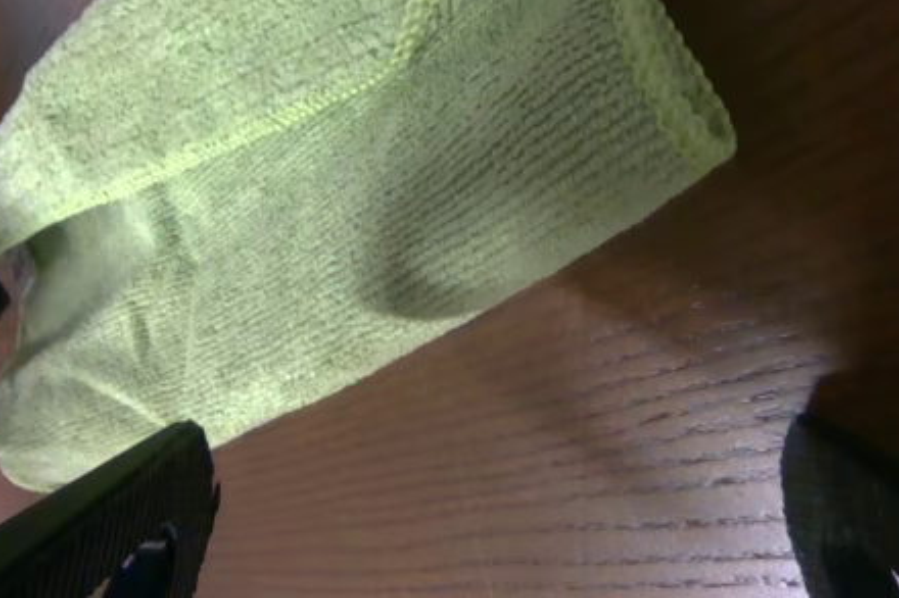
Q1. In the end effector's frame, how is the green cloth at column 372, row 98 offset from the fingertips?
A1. left 2.3 cm; up 4.0 cm; forward 5.9 cm

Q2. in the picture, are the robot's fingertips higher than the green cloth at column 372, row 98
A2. no

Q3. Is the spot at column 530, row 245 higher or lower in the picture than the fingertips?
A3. higher

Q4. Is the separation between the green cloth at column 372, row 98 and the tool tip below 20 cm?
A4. yes

